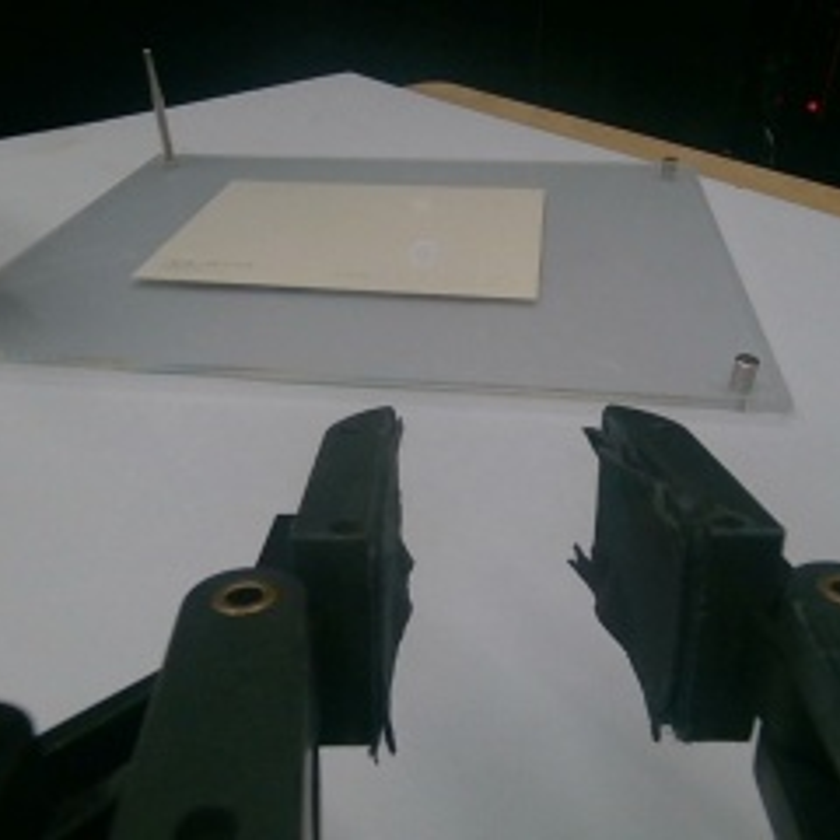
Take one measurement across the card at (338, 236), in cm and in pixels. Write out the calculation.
Actual size ≈ 18.7 cm
Edge pixels: (178, 229), (542, 245)
Size in pixels = √((542 − 178)² + (245 − 229)²) = 364 px
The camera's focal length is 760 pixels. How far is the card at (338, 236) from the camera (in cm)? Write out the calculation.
Depth = focal length × actual size ÷ size in pixels = 760 × 18.7 ÷ 364 = 39.0 cm
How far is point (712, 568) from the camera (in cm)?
7.2
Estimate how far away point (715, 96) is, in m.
1.602
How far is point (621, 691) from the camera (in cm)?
17.6
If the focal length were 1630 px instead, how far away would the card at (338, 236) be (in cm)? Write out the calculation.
Depth = focal length × actual size ÷ size in pixels = 1630 × 18.7 ÷ 364 = 83.7 cm
